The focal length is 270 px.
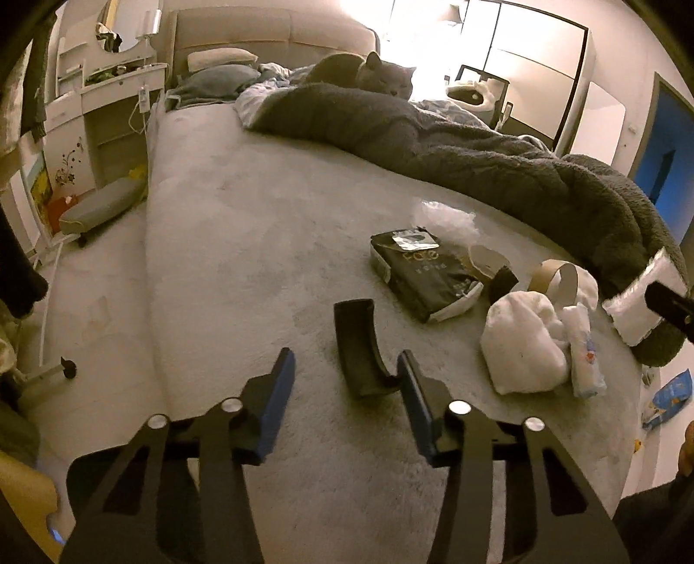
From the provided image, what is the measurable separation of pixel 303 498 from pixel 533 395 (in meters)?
0.14

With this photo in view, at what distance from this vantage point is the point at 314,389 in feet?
0.40

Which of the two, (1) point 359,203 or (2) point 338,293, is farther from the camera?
(1) point 359,203

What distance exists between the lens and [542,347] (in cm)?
11.2

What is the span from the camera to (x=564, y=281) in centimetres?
16.7

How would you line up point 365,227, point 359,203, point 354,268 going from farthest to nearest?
point 359,203 > point 365,227 > point 354,268

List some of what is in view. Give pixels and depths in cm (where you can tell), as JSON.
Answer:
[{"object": "dark packet", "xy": [423, 276], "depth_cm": 16.4}, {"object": "pale bed", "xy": [260, 226], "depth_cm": 20.9}, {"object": "small printed tissue pack", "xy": [586, 352]}, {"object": "dark fleece blanket", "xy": [499, 165], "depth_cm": 29.2}, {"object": "white wad", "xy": [523, 347], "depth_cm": 11.8}, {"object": "cardboard roll", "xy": [558, 278], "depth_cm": 15.7}]

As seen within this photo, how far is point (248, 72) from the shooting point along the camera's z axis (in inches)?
31.74

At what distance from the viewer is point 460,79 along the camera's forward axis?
148.0 centimetres

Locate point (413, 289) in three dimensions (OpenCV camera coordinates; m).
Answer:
(0.042, 0.001, 0.159)

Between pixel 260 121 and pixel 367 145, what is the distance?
0.672ft

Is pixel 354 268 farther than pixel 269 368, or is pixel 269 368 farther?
pixel 354 268

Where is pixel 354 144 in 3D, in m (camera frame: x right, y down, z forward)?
(0.014, -0.214, 0.358)

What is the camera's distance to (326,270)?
0.592ft

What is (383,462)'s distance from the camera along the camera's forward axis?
9.9 centimetres

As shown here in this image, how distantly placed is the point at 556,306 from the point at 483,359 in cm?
10.7

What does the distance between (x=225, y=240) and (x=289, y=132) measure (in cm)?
29.7

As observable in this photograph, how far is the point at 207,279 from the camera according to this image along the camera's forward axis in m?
0.17
